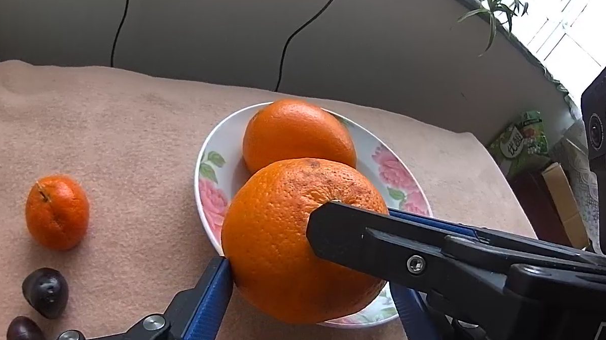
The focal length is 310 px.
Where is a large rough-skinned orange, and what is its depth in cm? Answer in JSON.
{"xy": [279, 273], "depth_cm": 10.2}
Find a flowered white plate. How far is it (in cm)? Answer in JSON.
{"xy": [220, 174], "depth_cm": 18.7}
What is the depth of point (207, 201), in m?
0.165
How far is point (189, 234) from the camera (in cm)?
17.6
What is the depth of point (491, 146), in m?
0.803
